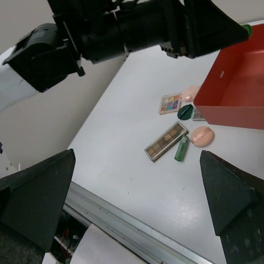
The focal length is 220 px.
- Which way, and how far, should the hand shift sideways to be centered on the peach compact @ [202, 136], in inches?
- Something like 5.9 in to the right.
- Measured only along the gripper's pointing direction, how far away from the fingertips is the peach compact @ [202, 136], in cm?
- 26.1 cm from the fingertips.
